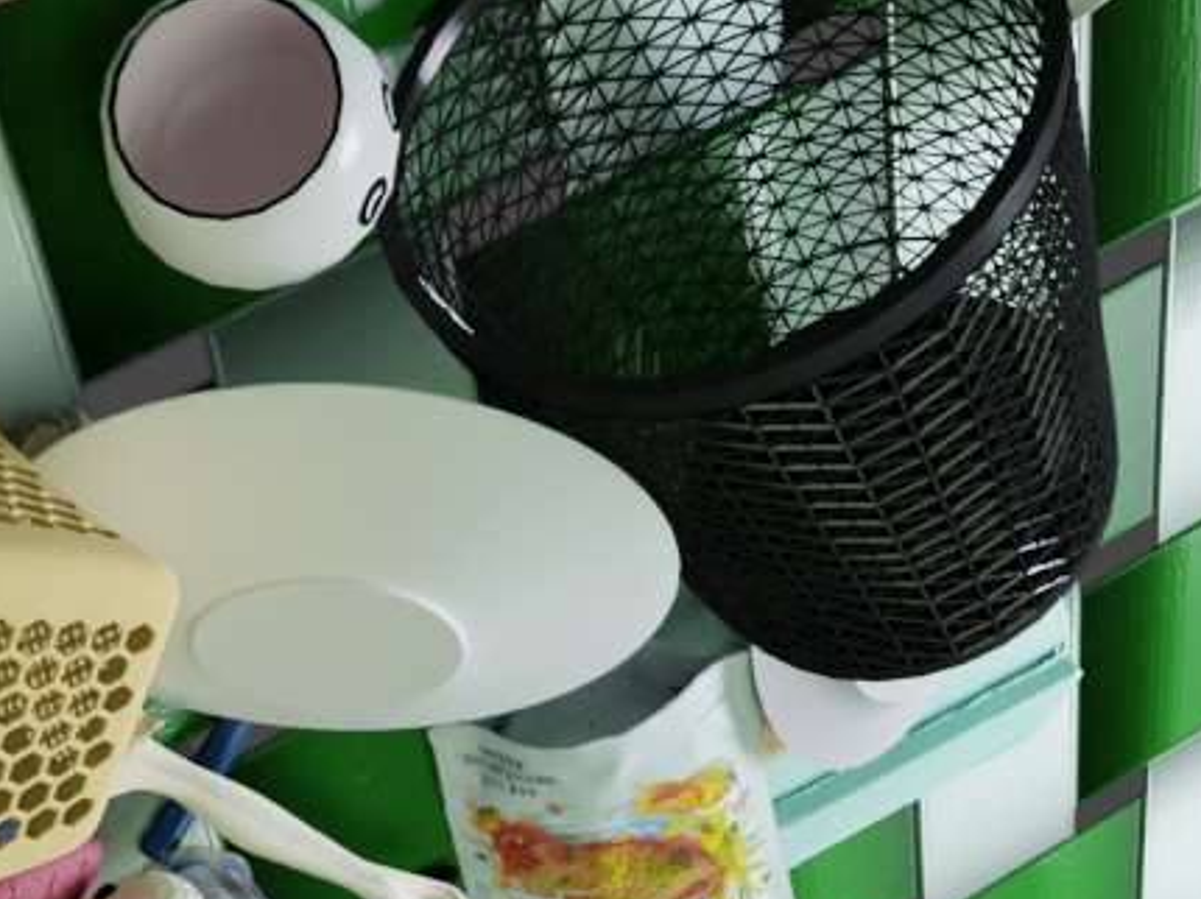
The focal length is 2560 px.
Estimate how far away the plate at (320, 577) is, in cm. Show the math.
Edges: (52, 485), (639, 485)
Actual size ≈ 19.5 cm
Apparent size = 639 - 52 = 587 px
Depth = focal length · actual size / apparent size = 2560 · 19.5 / 587 = 85.0 cm
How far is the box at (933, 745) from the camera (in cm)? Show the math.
Edges: (775, 812), (1076, 653)
Actual size ≈ 15.2 cm
Apparent size = √((1076 - 775)² + (812 - 653)²) = 340 px
Depth = focal length · actual size / apparent size = 2560 · 15.2 / 340 = 114.4 cm
